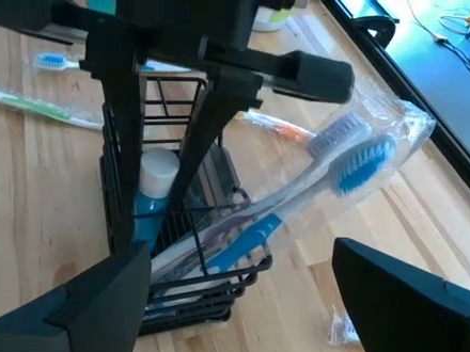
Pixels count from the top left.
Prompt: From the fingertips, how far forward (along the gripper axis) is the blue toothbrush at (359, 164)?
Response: Something like 3.7 cm.

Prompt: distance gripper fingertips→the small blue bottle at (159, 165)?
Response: roughly 9.9 cm

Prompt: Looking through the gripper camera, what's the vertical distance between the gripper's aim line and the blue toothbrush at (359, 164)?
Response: You need 1.7 cm up.

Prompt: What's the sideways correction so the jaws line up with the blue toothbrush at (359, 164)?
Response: 4.7 cm right, roughly.

